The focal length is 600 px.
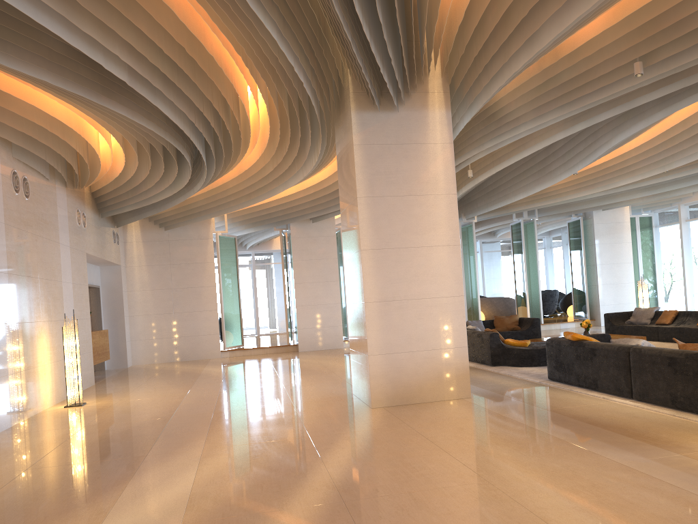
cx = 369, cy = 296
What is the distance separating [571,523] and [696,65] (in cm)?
588

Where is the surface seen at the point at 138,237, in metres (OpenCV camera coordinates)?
(-6.14, -1.58, 15.99)

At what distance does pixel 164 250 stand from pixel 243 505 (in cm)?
1330

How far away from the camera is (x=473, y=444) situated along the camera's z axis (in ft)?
16.8

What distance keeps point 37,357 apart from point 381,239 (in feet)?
17.8

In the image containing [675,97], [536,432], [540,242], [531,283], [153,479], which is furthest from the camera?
[540,242]

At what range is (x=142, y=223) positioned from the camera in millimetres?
16029

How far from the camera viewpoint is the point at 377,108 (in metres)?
7.22

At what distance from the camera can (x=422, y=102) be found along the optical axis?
7.34m

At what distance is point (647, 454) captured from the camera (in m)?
4.45

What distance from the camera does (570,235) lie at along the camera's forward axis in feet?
64.0

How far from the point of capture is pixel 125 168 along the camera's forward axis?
11438mm

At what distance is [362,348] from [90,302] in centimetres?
1017

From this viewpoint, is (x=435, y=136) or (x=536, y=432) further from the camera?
(x=435, y=136)

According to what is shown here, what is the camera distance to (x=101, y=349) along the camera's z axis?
12.6 metres

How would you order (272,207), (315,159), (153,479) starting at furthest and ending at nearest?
1. (272,207)
2. (315,159)
3. (153,479)

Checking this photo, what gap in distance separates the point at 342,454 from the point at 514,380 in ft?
13.7

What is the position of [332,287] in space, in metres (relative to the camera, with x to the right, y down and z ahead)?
(-1.04, -0.26, 16.75)

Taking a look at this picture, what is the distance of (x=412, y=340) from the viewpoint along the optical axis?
23.8ft

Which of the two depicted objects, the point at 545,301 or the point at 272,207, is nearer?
the point at 272,207

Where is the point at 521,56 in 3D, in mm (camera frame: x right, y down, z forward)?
(1511, -2386, 6015)

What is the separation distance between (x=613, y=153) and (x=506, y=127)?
515 cm

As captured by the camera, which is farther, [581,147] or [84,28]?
[581,147]
